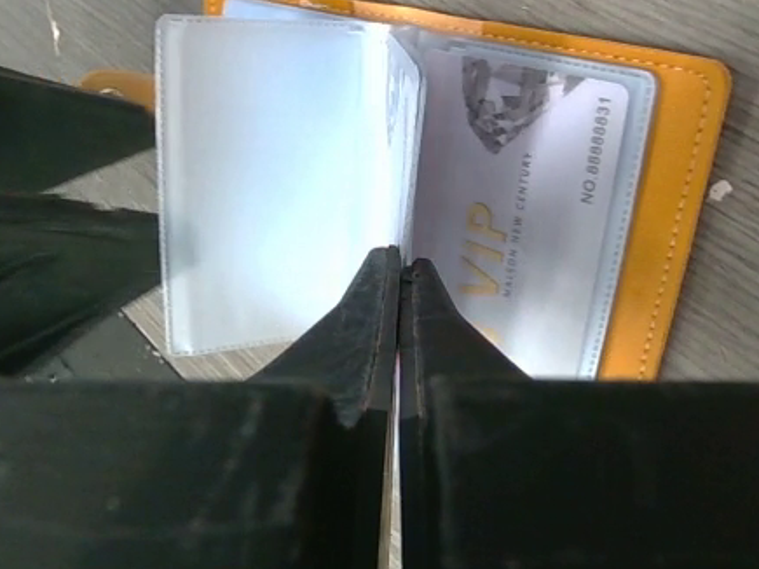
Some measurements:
sideways move to the white credit card at (520, 140) (cm):
2.9 to the right
sensor-to-white credit card at (520, 140) distance (cm):
16.5
